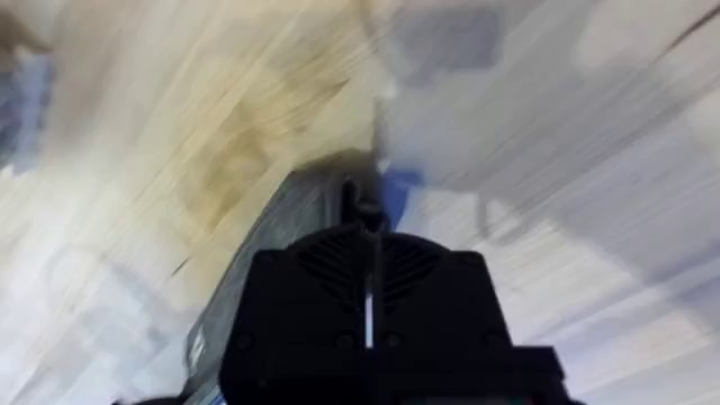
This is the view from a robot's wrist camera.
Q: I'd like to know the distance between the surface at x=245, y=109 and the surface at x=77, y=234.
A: Approximately 23.9cm.
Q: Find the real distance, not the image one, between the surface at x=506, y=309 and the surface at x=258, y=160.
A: Approximately 21.1cm.
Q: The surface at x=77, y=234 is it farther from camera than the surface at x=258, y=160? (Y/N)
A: Y.
